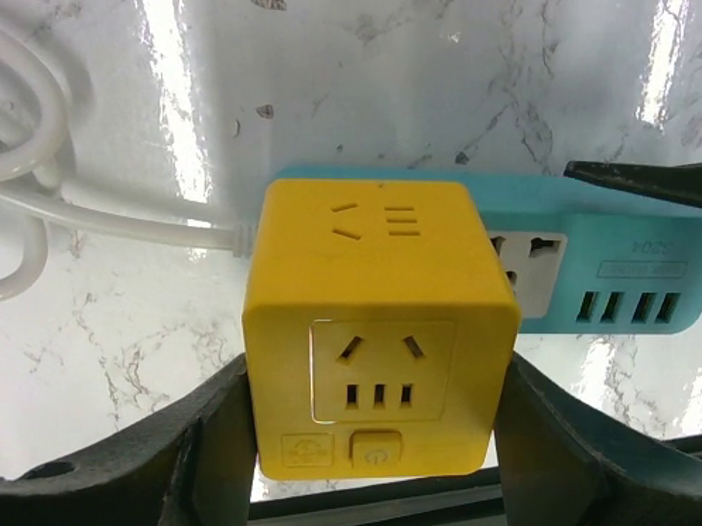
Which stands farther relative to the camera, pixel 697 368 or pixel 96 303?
pixel 697 368

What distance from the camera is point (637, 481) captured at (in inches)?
2.45

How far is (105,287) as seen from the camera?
20.8 cm

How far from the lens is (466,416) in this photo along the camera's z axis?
0.13 metres

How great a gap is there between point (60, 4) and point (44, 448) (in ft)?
0.57

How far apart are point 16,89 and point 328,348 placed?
0.437ft

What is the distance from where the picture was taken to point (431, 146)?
19.9cm

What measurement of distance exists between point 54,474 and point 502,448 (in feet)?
0.32

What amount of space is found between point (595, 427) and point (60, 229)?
18.1 cm

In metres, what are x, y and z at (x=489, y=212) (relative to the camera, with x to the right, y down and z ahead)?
(0.044, -0.016, 0.173)

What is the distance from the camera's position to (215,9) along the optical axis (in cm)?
17.3

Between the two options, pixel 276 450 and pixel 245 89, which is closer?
pixel 276 450

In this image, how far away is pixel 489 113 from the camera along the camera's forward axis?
0.645 feet

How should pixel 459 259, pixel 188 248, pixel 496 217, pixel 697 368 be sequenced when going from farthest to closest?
1. pixel 697 368
2. pixel 188 248
3. pixel 496 217
4. pixel 459 259

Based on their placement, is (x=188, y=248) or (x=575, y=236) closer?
(x=575, y=236)

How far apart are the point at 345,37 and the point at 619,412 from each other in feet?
0.73

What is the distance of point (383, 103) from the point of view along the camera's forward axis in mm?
191

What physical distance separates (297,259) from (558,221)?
0.09 meters

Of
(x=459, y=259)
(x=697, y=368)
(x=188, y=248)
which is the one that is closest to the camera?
(x=459, y=259)

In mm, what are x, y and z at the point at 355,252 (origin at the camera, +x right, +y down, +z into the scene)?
(1, -2, 127)

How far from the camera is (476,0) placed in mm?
180

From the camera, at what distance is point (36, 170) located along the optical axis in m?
0.19

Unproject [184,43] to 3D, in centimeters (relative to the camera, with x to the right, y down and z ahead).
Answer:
(-5.1, -6.7, 17.6)
